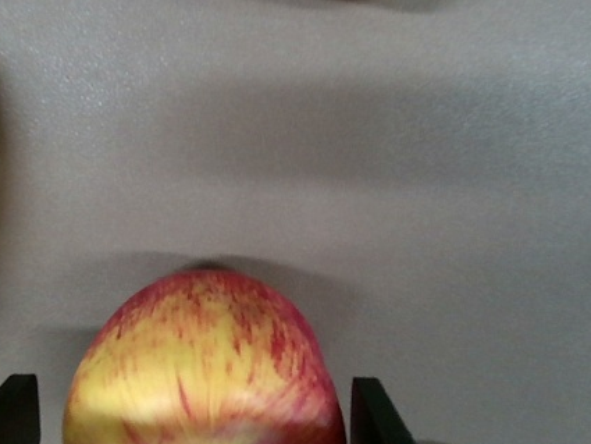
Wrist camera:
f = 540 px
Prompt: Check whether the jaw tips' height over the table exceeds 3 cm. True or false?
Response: False.

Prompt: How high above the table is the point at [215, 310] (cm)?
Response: Relative to the table, the height of the point at [215, 310] is 4.6 cm.

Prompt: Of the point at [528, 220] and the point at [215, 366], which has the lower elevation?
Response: The one that's lower is the point at [528, 220].

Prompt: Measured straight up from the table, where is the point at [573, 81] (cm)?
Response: Relative to the table, the height of the point at [573, 81] is 0.0 cm.

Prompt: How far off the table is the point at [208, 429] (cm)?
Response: Relative to the table, the height of the point at [208, 429] is 6.5 cm.

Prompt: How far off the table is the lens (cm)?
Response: The camera is 16.6 cm above the table.

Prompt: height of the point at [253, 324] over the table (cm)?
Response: Relative to the table, the height of the point at [253, 324] is 4.7 cm.

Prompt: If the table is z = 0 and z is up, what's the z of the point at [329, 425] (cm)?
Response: Measured up from the table, the point at [329, 425] is at 5.6 cm.

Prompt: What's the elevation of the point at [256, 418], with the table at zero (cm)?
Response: The point at [256, 418] is 6.3 cm above the table.

